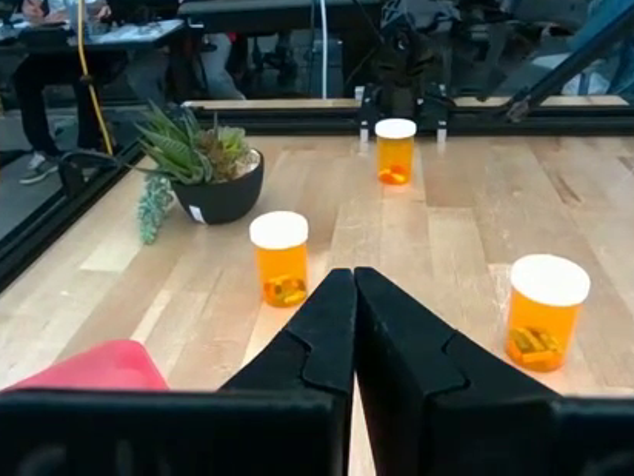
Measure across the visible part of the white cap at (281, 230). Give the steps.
Physical size ~ 4.4 cm
Endpoints: (250, 230), (306, 230)
Apparent size = 306 - 250 = 56 px
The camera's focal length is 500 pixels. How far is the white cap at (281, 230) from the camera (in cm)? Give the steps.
Depth = focal length * physical size / apparent size = 500 * 4.4 / 56 = 39.3 cm
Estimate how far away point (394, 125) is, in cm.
55.8
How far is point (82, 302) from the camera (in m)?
0.42
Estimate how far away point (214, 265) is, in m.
0.46
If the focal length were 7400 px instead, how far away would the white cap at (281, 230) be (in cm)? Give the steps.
Depth = focal length * physical size / apparent size = 7400 * 4.4 / 56 = 581.4 cm
